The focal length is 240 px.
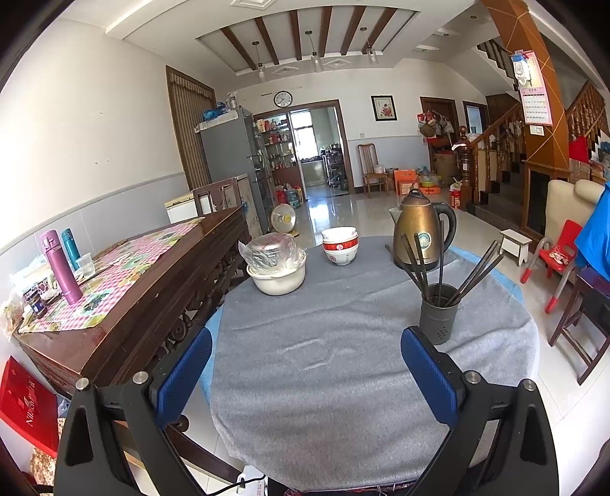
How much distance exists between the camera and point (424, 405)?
0.948ft

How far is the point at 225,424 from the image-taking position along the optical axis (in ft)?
1.04

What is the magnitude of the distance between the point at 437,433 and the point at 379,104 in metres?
5.16

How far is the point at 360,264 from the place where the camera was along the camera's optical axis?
747 millimetres

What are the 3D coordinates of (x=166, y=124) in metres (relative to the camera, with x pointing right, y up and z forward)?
(-1.471, 1.473, 1.865)

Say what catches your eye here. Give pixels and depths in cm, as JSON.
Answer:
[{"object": "floor", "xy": [336, 210], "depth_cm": 370.5}]

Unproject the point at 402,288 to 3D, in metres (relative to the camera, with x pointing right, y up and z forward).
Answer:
(0.262, -0.072, 0.590)

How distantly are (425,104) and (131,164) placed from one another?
532.2 centimetres

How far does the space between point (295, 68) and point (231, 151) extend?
2.29m

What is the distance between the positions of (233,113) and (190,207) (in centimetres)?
165.4

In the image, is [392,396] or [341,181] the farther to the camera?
[341,181]

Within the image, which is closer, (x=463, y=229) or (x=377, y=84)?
(x=463, y=229)

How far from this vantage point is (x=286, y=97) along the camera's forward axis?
382.0cm

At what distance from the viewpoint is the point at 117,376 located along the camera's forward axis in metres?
0.27

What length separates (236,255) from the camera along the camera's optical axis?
96.7 centimetres

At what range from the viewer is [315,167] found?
15.718ft

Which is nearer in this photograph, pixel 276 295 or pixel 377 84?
pixel 276 295

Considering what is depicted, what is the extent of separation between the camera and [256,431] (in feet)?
0.99
